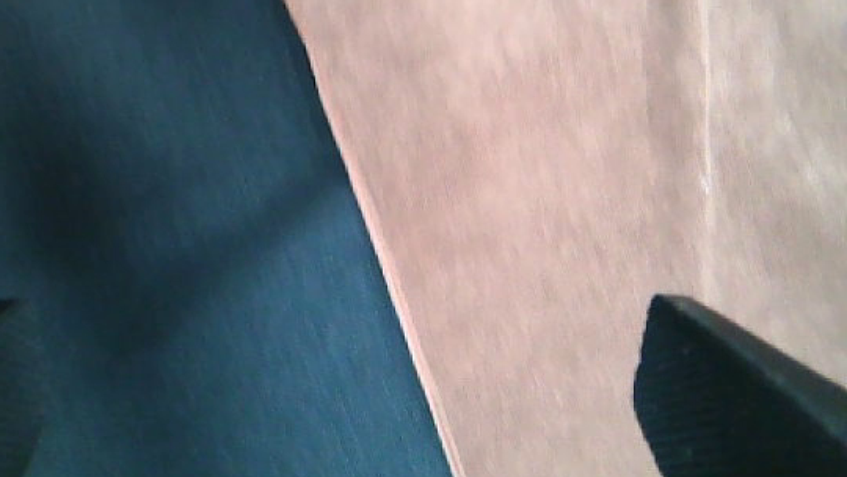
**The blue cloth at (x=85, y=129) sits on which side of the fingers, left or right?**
left

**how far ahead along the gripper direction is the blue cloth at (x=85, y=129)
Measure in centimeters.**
15.2

